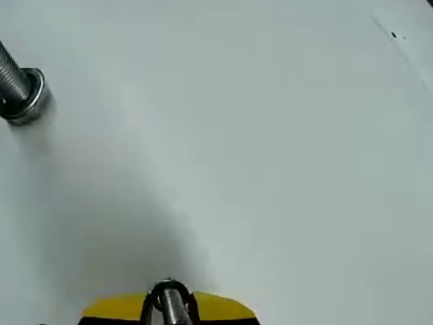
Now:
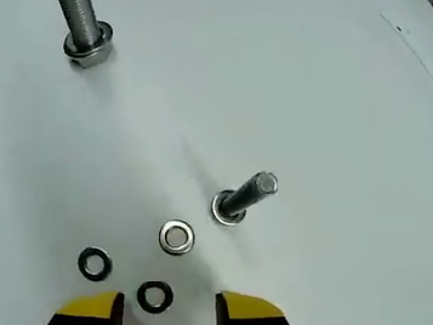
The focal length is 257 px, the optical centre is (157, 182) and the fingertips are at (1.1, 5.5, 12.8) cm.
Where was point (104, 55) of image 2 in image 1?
[40, 109]
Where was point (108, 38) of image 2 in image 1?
[41, 89]
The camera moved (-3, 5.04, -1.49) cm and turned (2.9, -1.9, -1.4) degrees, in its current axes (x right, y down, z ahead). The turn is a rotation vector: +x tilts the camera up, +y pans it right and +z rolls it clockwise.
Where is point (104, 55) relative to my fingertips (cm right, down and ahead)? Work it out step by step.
Same point in image 1: (40, 109)
Lens distortion: too large to triangulate
Depth ≈ 16.6 cm
Right of the camera ≈ -3.8 cm
Down from the camera ≈ -9.2 cm
Offset = (right, down, depth) − fingertips = (-3.8, -9.2, 16.6) − (1.1, 5.5, 12.8) = (-4.9, -14.7, 3.8) cm
Between the fingers? no
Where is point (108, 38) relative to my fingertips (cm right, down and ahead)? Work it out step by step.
Same point in image 1: (41, 89)
Lens distortion: too large to triangulate
Depth ≈ 15.7 cm
Right of the camera ≈ -3.4 cm
Down from the camera ≈ -10.1 cm
Offset = (right, down, depth) − fingertips = (-3.4, -10.1, 15.7) − (1.1, 5.5, 12.8) = (-4.5, -15.6, 2.9) cm
Between the fingers? no
